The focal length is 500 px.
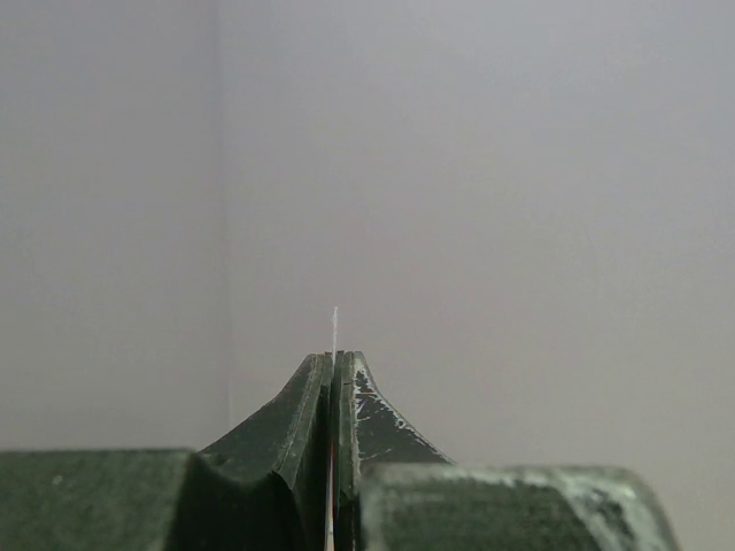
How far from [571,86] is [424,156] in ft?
0.451

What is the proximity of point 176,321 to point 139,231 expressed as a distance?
0.327 feet

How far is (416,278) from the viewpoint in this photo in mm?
504

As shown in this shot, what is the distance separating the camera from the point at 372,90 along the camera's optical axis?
0.437m

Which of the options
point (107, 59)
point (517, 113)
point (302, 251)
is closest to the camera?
point (107, 59)

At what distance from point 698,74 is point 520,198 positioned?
6.63 inches

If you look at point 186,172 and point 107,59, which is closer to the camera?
point 107,59

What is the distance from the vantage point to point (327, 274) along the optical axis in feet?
1.683

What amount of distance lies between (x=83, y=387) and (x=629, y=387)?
510 millimetres

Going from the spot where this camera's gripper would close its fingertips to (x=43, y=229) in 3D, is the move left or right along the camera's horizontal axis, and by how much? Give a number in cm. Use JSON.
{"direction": "left", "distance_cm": 16.9}

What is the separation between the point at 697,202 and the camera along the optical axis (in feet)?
1.453

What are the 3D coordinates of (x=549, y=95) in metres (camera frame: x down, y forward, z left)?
(-0.156, 0.429, -0.158)

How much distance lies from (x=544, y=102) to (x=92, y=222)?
36.9 centimetres

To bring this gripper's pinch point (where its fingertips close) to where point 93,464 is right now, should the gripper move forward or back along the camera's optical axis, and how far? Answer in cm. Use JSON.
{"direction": "back", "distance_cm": 11.5}

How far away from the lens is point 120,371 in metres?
0.350

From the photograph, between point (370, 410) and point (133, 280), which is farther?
point (133, 280)

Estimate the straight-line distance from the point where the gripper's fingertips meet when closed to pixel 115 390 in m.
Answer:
0.267

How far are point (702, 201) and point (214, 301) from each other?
46.9cm

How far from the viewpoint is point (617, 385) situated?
52.3cm

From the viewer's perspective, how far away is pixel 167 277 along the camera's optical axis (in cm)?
39.7

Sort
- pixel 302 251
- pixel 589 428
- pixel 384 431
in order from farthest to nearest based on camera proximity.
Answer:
1. pixel 589 428
2. pixel 302 251
3. pixel 384 431

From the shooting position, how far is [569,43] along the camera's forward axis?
0.411 meters

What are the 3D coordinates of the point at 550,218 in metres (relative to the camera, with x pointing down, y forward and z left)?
(-0.054, 0.467, -0.173)

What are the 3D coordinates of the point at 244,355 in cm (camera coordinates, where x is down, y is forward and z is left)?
(9.2, 56.9, 14.3)

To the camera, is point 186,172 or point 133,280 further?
point 186,172

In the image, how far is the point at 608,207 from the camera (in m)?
0.456

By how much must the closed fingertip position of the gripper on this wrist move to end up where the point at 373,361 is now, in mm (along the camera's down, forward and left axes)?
(68, 399, -16)
